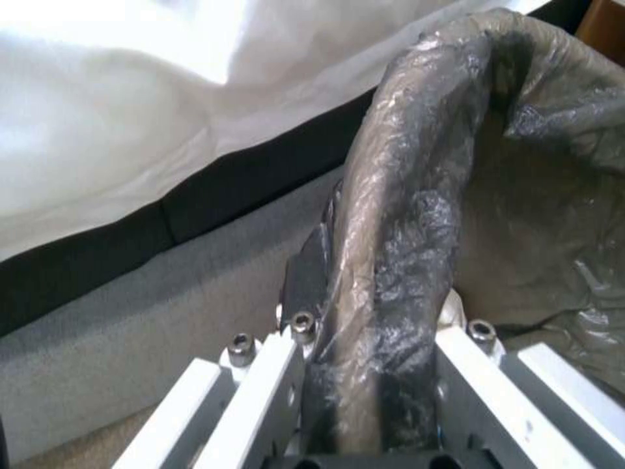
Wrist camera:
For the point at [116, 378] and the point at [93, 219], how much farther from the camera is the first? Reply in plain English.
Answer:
Depth difference is 5.0 inches.
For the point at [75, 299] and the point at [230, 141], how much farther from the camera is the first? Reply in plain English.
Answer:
Depth difference is 1.8 inches.
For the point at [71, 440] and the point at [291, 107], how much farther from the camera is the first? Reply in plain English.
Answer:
Depth difference is 5.2 inches.
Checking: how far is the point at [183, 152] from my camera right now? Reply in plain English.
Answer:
That's 8.3 inches.
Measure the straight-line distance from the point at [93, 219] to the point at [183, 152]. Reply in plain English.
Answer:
Somewhere around 2.7 inches.
